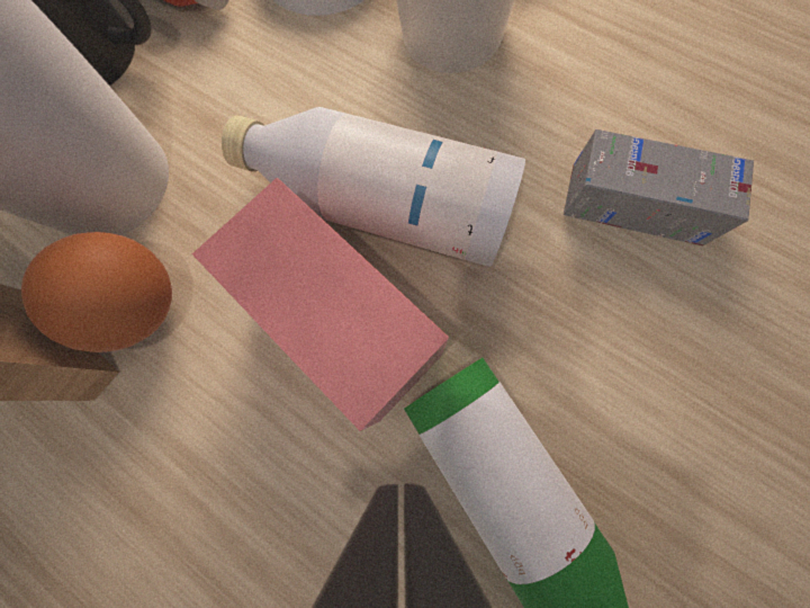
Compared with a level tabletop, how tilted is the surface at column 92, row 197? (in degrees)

86

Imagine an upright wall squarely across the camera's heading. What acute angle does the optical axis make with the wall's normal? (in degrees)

76

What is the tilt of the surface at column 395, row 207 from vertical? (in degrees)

41

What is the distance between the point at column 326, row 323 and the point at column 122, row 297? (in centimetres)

12

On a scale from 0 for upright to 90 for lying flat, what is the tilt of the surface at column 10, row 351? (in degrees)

0

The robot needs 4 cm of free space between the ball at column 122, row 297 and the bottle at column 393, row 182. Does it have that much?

yep

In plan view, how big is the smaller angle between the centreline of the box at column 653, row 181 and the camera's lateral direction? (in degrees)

15

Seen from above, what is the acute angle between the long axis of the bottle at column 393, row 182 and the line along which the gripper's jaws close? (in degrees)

18

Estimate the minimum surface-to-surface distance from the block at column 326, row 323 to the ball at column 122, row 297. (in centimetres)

4

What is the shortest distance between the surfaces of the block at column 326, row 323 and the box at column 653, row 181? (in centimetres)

12

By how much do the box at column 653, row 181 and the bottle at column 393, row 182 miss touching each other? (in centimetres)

4

